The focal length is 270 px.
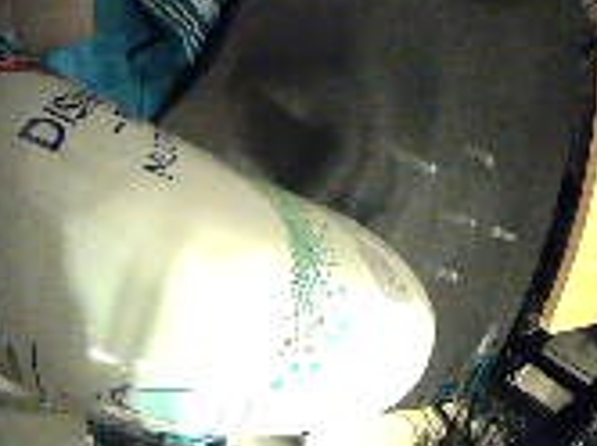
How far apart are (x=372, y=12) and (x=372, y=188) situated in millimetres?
169

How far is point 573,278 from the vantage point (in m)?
0.329

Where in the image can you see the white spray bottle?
(167, 267)

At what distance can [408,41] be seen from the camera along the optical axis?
0.673ft

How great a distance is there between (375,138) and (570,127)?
1.032 ft

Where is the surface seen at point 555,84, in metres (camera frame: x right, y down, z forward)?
(0.340, -0.181, 0.223)

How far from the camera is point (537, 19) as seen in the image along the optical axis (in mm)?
199

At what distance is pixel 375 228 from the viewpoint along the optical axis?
249mm

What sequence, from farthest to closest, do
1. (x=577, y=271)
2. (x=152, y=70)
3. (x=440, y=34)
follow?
(x=577, y=271) → (x=440, y=34) → (x=152, y=70)

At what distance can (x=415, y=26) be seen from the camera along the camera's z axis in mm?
202

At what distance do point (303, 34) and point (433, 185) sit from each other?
0.620 feet

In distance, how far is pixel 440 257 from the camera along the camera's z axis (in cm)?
26.4

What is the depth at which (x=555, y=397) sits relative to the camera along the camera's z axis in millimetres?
979

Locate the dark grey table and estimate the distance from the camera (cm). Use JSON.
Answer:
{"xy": [418, 70], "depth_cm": 21.3}

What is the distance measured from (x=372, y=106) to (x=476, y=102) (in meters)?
0.123

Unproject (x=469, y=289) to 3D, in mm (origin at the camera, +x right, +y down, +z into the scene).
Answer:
(199, 87, 280)

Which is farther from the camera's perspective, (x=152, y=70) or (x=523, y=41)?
(x=523, y=41)

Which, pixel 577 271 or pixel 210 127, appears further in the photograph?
pixel 577 271

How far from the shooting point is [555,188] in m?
0.259
